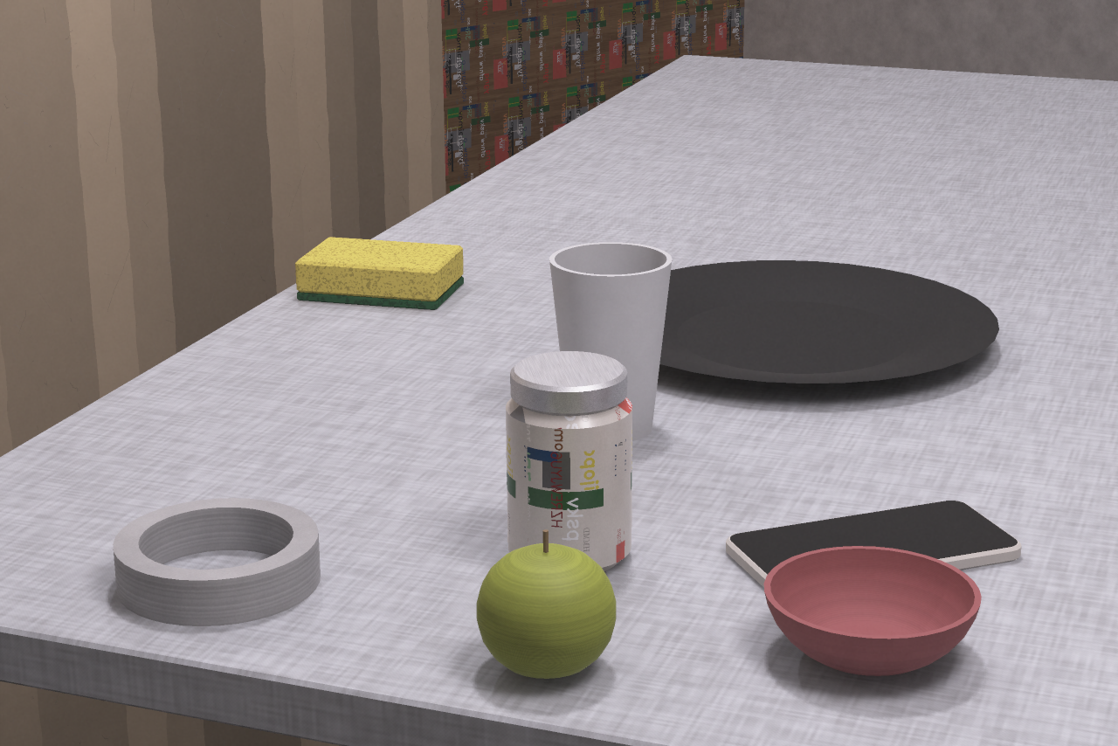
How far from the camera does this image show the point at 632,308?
3.824 ft

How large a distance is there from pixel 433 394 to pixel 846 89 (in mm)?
1020

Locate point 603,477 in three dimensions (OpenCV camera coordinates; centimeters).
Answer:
(2.2, 5.1, 100.6)

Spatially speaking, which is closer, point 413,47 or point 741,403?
point 741,403

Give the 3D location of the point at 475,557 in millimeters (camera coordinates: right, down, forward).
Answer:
(-43, 95, 1048)

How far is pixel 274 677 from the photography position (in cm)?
92.8

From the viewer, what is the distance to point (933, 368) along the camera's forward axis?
1.27 m

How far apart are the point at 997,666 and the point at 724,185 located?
2.959ft

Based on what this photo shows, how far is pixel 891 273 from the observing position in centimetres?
146.5

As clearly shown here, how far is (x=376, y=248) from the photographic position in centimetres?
149.1

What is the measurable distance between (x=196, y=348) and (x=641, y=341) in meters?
0.35

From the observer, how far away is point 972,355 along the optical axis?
4.239 feet

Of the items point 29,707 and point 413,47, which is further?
point 413,47

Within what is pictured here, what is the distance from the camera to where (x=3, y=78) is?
5.457 feet

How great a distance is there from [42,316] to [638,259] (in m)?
0.73

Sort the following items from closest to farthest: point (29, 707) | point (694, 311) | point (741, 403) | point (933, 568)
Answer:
point (933, 568)
point (741, 403)
point (694, 311)
point (29, 707)

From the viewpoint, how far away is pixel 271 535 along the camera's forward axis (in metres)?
1.05

